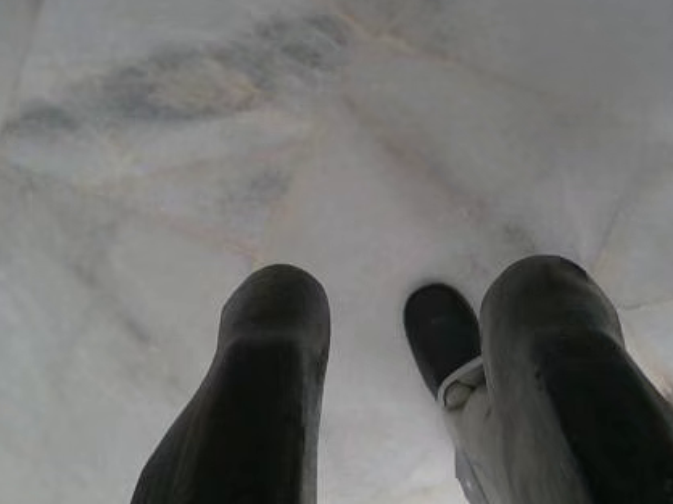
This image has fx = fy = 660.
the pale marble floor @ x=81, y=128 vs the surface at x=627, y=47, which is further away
the pale marble floor @ x=81, y=128

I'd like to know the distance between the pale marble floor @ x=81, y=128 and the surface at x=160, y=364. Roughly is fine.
25 cm

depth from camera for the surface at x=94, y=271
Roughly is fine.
66 cm

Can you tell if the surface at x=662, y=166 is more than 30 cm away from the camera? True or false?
true

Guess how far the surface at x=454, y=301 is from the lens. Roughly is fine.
59 cm

